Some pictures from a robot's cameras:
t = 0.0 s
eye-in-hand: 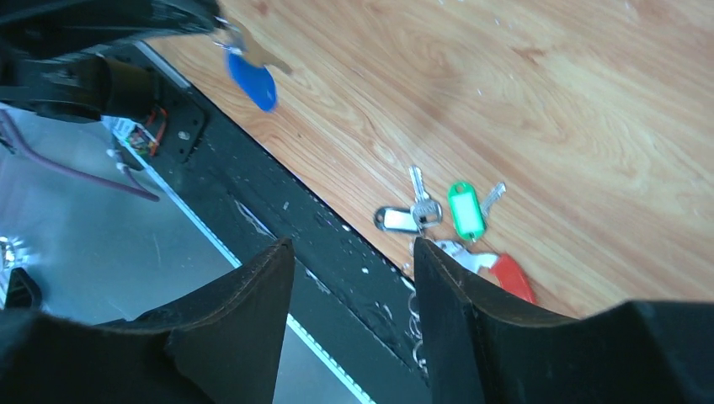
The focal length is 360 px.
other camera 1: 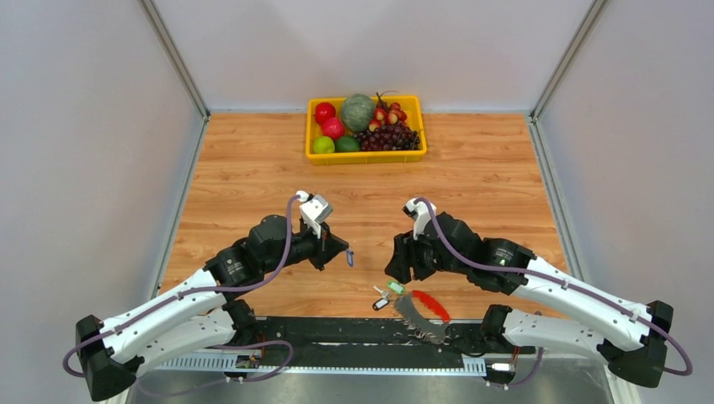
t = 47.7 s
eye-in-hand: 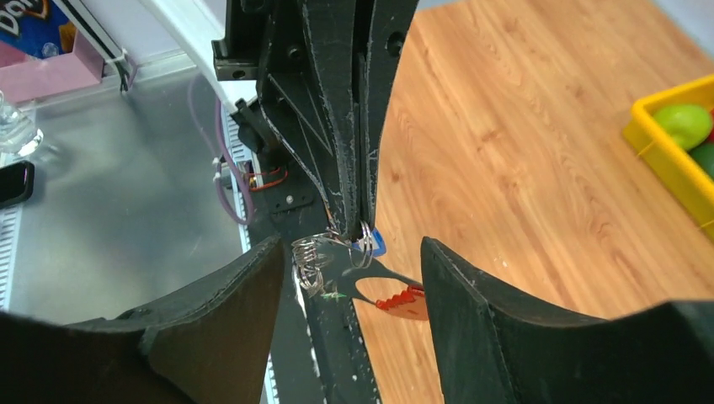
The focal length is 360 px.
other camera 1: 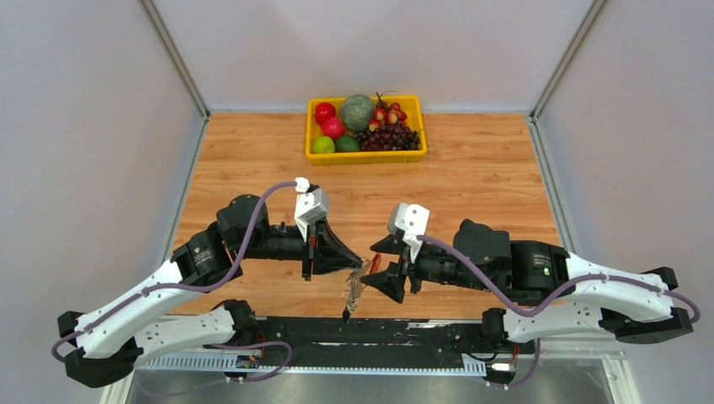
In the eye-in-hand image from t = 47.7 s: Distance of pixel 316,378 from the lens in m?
0.440 m
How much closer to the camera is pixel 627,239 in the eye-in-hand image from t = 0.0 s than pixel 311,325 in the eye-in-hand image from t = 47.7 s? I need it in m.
0.215 m
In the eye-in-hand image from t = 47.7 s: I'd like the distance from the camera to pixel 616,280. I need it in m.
0.470 m
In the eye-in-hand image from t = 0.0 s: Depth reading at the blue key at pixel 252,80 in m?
0.179 m
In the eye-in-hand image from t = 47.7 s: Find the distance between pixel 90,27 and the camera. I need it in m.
0.607 m
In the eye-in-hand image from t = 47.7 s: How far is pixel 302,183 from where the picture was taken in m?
0.552 m
